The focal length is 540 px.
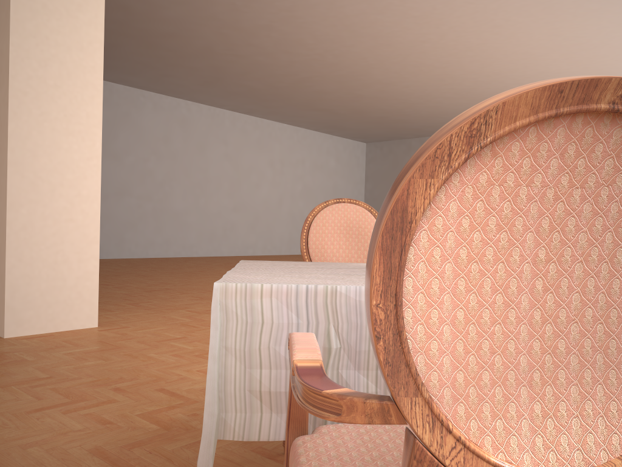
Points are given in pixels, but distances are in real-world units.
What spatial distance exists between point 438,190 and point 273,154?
1588 cm

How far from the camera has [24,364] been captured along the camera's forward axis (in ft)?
9.75

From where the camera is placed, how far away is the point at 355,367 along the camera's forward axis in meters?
1.06

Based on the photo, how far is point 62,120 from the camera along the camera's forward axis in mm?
3863

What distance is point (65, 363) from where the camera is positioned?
3.02m

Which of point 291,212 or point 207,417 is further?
point 291,212

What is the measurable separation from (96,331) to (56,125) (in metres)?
1.51

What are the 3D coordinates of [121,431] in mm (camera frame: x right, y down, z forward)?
(-722, 727, 2049)

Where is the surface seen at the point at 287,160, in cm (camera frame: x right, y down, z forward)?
(-74, -245, 1655)

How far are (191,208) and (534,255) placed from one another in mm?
13868

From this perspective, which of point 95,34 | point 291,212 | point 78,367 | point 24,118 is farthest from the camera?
point 291,212

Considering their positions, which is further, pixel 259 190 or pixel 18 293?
pixel 259 190

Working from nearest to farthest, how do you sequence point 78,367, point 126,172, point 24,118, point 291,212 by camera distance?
point 78,367 → point 24,118 → point 126,172 → point 291,212

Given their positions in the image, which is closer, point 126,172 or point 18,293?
point 18,293

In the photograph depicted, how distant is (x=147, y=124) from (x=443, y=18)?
7.67 m

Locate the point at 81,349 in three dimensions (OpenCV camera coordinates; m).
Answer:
(-1.43, 0.68, 3.37)

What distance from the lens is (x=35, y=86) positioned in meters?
3.72

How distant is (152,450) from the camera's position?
1.89m

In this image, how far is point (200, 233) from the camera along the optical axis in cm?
1419

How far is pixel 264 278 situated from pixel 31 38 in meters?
3.43

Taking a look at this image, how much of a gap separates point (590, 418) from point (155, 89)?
526 inches

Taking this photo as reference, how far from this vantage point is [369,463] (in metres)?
0.82

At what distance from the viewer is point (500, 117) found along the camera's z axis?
0.47m
